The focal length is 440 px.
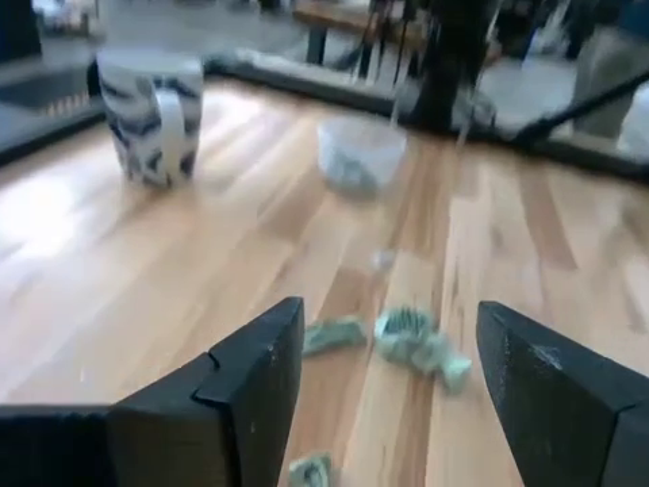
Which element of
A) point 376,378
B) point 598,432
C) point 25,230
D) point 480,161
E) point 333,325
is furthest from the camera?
point 480,161

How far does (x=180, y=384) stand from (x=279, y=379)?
0.074 feet

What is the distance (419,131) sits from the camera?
26.09 inches

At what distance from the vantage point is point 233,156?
50.3 cm

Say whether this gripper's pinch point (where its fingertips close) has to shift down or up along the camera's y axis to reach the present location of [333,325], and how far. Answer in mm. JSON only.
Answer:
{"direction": "down", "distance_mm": 36}

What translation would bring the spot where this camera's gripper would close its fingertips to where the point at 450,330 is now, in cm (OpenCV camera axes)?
(7.5, 4.5, 21.0)

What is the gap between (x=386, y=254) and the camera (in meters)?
0.39

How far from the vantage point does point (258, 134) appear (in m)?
0.56

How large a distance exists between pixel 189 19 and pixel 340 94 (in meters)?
4.19

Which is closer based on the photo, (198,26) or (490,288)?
(490,288)

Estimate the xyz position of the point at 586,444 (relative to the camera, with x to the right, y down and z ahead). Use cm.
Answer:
(3.9, 3.0, 6.2)

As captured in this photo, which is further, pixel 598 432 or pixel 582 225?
pixel 582 225

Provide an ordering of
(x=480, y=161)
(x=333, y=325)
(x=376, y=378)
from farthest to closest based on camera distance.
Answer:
(x=480, y=161) → (x=333, y=325) → (x=376, y=378)

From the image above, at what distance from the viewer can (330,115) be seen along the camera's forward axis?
0.67 m

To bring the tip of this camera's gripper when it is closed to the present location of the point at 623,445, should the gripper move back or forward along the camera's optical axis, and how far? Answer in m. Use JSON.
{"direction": "back", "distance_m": 0.054}

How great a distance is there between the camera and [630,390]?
60 millimetres

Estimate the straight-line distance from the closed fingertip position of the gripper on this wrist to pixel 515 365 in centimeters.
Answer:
3.2

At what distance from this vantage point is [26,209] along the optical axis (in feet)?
1.21

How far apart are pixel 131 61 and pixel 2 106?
2661 mm

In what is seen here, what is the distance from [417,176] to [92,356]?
0.39 metres

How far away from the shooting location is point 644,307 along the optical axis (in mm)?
372

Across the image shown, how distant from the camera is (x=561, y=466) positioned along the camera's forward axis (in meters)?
0.07

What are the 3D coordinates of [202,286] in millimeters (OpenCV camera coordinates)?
(-87, 31, 322)

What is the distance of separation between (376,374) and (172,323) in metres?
0.14

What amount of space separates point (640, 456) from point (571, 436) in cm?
1.4

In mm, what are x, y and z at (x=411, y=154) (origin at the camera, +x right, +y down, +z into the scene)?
(118, -120, 586)

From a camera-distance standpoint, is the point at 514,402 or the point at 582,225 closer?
the point at 514,402
